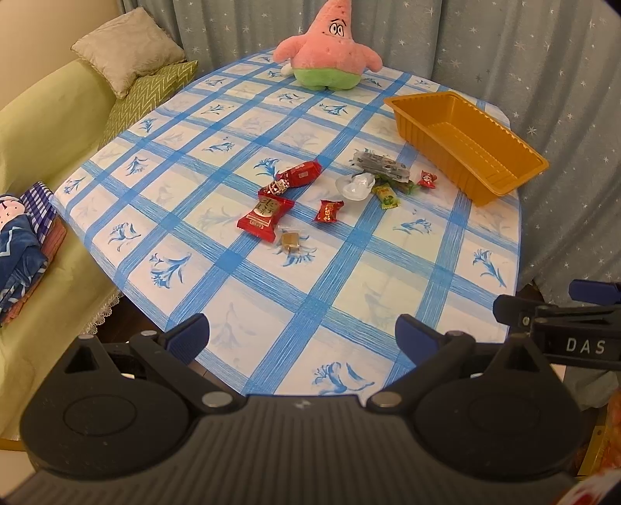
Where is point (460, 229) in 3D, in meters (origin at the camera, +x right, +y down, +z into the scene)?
(0.225, -0.023, 0.366)

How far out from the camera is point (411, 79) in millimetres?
684

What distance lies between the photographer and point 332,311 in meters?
0.303

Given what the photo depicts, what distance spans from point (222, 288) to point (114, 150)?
43.6 cm

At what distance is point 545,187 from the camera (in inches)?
29.15

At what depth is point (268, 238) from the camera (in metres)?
0.348

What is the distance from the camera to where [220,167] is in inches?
17.62

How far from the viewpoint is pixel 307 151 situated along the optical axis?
0.468m

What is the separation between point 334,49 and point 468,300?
531 mm

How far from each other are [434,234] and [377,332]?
16.4cm

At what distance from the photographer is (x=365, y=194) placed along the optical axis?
0.358 meters

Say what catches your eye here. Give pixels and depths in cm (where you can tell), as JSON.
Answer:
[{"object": "silver pouch", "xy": [383, 166], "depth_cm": 38.4}, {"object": "blue-checked cloth", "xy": [310, 279], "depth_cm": 32.6}, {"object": "pink star-shaped plush toy", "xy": [328, 50], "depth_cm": 50.3}, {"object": "folded blue blanket", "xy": [17, 248]}, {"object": "empty orange tray", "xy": [504, 182]}, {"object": "green sofa", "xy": [42, 128]}]

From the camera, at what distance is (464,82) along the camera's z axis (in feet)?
2.275

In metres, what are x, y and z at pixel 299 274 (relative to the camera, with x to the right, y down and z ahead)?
(-0.003, 0.032, 0.331)

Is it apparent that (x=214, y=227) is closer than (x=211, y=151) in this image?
Yes

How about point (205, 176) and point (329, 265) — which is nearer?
point (329, 265)

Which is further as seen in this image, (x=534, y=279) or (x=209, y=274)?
(x=534, y=279)

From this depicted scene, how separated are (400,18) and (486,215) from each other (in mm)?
630
